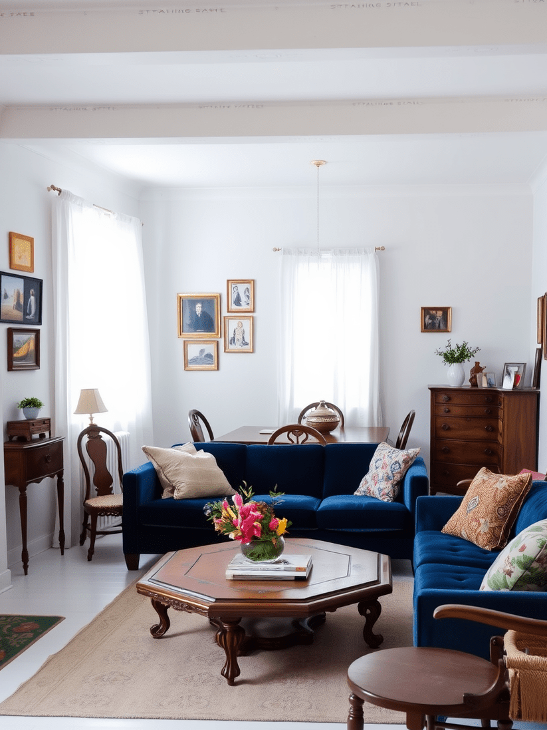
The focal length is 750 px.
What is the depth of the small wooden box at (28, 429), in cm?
519.5
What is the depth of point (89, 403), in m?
5.879
